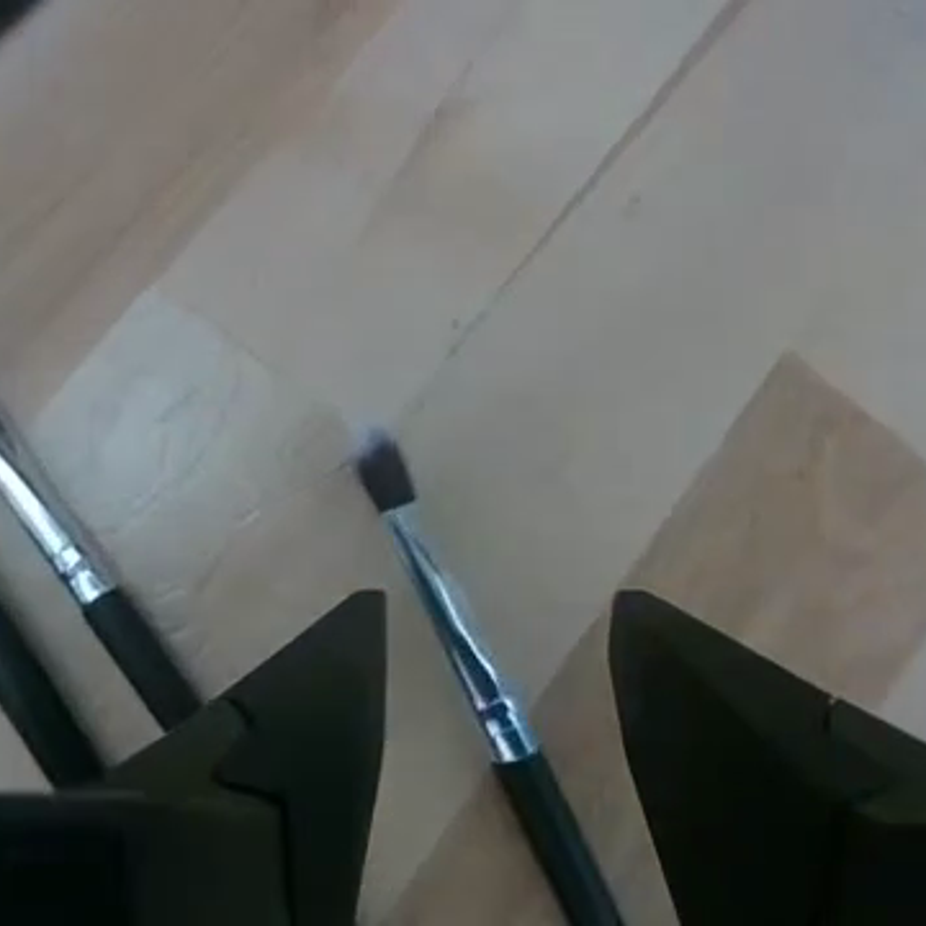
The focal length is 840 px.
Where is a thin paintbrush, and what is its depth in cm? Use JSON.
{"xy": [523, 770], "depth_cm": 12.4}
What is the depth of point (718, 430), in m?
0.137
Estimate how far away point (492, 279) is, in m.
0.136
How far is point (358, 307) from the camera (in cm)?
13.3
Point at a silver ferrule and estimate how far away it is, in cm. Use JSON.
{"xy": [495, 706], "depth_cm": 12.6}
